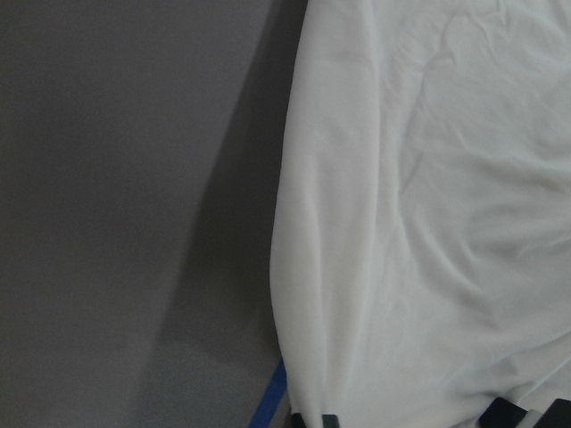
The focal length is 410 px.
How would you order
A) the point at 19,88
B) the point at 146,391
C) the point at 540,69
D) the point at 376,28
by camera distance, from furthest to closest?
the point at 540,69, the point at 376,28, the point at 146,391, the point at 19,88

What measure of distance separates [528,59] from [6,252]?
289mm

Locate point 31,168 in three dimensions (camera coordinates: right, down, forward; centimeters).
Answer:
(-9.3, -1.8, 15.1)

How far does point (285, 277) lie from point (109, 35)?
11.6 centimetres

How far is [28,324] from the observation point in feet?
0.500

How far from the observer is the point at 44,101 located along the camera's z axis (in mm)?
152

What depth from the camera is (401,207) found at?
0.702ft

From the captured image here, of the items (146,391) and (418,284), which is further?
(418,284)

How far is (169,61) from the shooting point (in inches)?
6.69

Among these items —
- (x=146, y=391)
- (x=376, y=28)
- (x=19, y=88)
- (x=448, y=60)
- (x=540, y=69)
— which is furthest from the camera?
(x=540, y=69)

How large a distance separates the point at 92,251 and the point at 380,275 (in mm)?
134

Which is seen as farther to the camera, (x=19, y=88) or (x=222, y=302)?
(x=222, y=302)

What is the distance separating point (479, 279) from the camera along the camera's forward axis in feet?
0.790

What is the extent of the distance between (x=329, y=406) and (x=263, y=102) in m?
0.129

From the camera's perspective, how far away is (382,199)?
206 mm

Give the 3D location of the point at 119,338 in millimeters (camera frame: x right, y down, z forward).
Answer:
(-67, 49, 165)

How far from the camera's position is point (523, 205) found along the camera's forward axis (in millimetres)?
251

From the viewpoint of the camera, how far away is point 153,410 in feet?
0.564

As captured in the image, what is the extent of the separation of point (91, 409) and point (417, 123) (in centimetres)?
19.8

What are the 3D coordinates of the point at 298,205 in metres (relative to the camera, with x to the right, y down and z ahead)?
(0.005, -0.004, 0.169)

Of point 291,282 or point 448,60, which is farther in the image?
point 448,60

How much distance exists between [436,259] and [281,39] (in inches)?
5.48

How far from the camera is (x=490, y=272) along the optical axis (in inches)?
9.60
